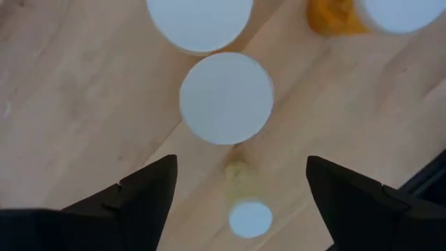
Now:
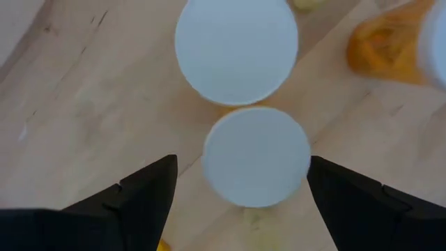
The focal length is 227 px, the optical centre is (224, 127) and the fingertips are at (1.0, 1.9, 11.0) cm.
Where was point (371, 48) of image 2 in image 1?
[324, 4]
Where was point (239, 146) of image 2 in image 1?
[212, 89]
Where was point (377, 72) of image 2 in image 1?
[332, 26]
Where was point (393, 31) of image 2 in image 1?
out of view
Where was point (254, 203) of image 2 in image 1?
[229, 139]
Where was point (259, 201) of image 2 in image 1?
[233, 138]
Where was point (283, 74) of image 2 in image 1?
[242, 19]
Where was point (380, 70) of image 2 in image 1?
[334, 23]
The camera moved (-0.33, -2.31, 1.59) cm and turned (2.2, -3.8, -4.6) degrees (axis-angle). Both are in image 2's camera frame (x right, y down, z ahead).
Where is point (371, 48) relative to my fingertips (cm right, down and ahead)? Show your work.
Same point in image 1: (324, 4)
Lens distortion: small
Without the rotation = (324, 4) rotated by (-2.2, 3.8, 4.6) degrees = (350, 20)
Disparity in y = 20 - 48 = -28 px
Pixels from centre = 20 - 127 = -107 px
Depth = (focal length * move down - pixels from centre * move ahead) / disparity = (227 * (-2.31) - (-107) * 1.59) / (-28) = (-524.37 - (-170.13)) / (-28) = -354.24 / (-28) = 12.7 cm
Right of the camera ~ 8.4 cm
Down from the camera ~ -4.5 cm
Offset = (right, down, depth) - fingertips = (8.4, -4.5, 12.7) - (1.0, 1.9, 11.0) = (7.4, -6.4, 1.7) cm
Between the fingers? no
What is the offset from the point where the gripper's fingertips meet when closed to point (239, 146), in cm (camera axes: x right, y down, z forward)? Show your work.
Same point in image 1: (212, 89)
Lens distortion: small
Without the rotation = (212, 89) rotated by (-2.2, 3.8, 4.6) degrees = (230, 98)
Disparity in y = 98 - 146 = -48 px
Pixels from centre = 98 - 127 = -29 px
Depth = (focal length * move down - pixels from centre * move ahead) / disparity = (227 * (-2.31) - (-29) * 1.59) / (-48) = (-524.37 - (-46.11)) / (-48) = -478.26 / (-48) = 10.0 cm
Right of the camera = (x - centre x) * depth / focal length = (239 - 224) * 10.0 / 227 = 0.7 cm
Down from the camera = (y - centre y) * depth / focal length = (146 - 127) * 10.0 / 227 = 0.8 cm
Offset = (right, down, depth) - fingertips = (0.7, 0.8, 10.0) - (1.0, 1.9, 11.0) = (-0.3, -1.1, -1.0) cm
Between the fingers? maybe
